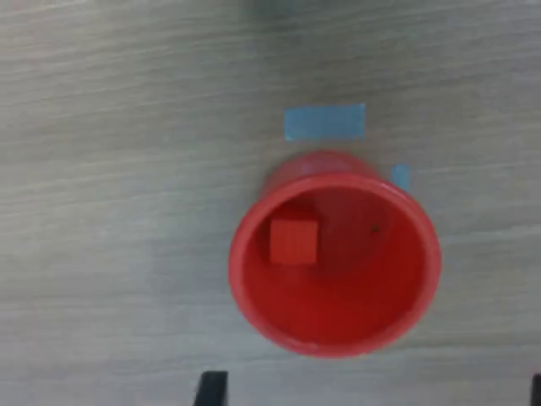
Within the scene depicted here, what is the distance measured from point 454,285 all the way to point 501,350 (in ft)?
0.194

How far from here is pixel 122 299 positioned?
0.329 metres

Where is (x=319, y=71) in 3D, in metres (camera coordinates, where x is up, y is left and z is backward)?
(0.070, -0.026, -0.271)

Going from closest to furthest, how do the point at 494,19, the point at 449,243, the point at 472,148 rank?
the point at 494,19
the point at 472,148
the point at 449,243

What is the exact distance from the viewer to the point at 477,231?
0.992 feet

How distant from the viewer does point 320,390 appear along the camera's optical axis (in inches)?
13.83

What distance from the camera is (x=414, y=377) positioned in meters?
0.344

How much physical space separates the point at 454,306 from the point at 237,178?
0.156 meters

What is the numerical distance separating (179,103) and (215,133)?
2.5 centimetres

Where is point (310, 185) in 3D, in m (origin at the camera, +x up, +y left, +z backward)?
(0.008, -0.017, -0.218)

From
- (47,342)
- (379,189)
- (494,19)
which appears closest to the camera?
(379,189)

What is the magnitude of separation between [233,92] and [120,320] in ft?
0.544

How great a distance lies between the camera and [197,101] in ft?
0.916

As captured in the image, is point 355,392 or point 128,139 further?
point 355,392

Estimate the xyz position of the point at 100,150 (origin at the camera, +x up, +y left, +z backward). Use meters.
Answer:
(0.031, 0.095, -0.292)

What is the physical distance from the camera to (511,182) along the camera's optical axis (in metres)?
0.290

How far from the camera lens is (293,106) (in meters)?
0.278

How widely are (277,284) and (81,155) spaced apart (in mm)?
132

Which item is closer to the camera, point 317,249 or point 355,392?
point 317,249

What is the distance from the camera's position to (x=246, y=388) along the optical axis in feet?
1.158

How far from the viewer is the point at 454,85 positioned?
0.891ft

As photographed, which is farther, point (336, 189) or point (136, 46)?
point (336, 189)

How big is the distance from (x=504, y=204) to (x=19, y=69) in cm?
27.5
